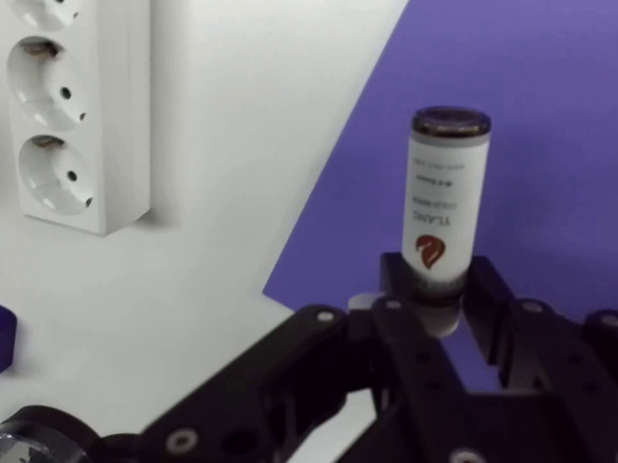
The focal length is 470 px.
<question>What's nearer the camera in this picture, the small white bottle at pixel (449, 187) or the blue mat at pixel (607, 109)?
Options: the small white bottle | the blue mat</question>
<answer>the small white bottle</answer>
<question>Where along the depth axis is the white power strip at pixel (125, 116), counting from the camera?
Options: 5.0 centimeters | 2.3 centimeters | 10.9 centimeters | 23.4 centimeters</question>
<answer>23.4 centimeters</answer>
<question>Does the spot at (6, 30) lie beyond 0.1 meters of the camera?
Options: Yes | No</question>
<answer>Yes</answer>
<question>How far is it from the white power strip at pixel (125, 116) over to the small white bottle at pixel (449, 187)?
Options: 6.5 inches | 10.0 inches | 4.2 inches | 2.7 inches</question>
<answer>6.5 inches</answer>
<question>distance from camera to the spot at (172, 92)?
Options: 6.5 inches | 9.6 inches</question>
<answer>9.6 inches</answer>
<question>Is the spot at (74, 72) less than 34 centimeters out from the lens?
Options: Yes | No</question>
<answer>Yes</answer>
